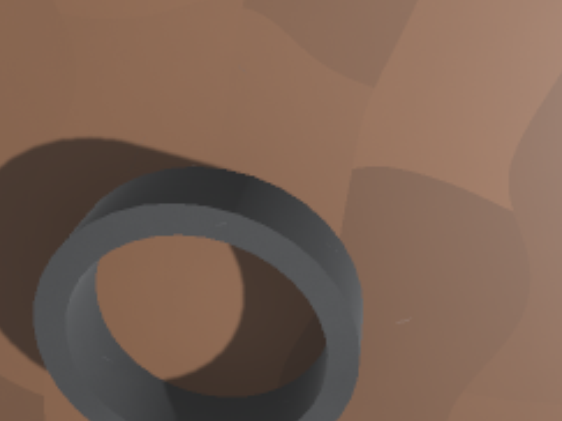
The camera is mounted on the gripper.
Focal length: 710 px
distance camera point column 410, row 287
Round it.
21 centimeters.
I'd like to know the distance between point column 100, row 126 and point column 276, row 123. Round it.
5 centimeters.
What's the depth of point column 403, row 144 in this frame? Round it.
19 centimeters.
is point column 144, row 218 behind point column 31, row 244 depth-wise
No.
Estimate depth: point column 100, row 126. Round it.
21 centimeters.
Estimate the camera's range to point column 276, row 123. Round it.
20 centimeters.
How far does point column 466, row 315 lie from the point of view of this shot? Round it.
22 centimeters.
